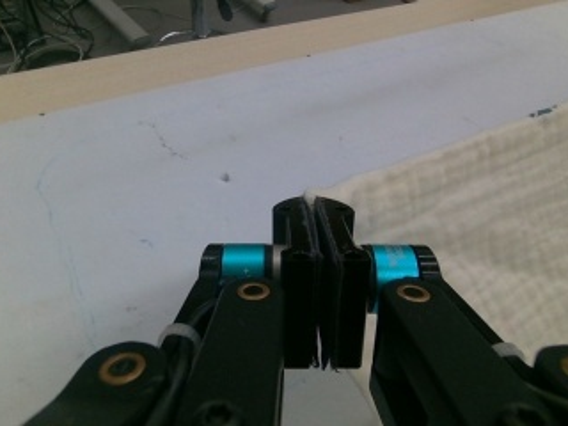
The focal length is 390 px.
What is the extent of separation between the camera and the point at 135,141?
0.233m

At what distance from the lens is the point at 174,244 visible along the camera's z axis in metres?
0.194

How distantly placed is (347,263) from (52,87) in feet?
0.851

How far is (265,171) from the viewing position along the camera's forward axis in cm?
23.2

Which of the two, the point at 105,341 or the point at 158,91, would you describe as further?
the point at 158,91

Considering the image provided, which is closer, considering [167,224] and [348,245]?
[348,245]

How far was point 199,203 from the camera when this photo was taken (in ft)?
0.693

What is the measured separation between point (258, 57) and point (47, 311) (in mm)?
235

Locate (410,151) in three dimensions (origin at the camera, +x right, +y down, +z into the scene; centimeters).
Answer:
(8.5, -4.1, 26.3)

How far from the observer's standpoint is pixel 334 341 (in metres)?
0.085

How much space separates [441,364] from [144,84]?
0.269 meters

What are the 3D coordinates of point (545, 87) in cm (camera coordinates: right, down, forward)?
(22.6, -10.8, 33.7)

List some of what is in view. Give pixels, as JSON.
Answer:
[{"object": "cloth", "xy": [517, 194]}]

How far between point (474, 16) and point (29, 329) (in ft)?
1.548

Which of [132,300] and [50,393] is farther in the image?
[132,300]

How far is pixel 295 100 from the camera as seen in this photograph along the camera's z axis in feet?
0.912

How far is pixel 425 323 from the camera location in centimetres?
6.4

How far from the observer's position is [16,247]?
18.0 centimetres
